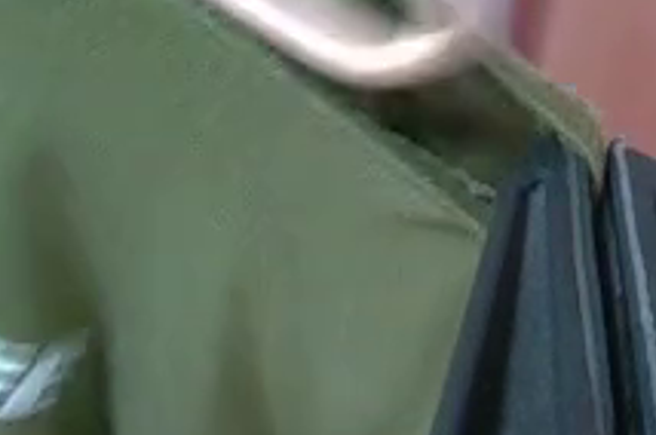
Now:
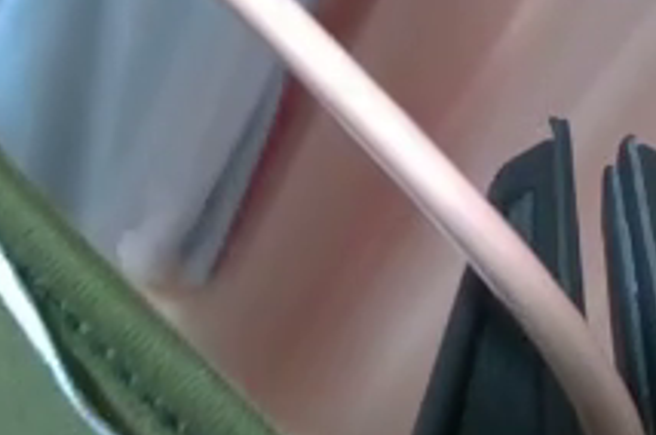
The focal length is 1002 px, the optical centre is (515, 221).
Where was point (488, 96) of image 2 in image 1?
out of view
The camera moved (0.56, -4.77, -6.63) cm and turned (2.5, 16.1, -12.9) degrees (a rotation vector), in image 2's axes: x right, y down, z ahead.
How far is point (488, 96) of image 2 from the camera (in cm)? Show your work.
Same point in image 1: out of view, so can't triangulate
Depth by eye ≈ 75.3 cm
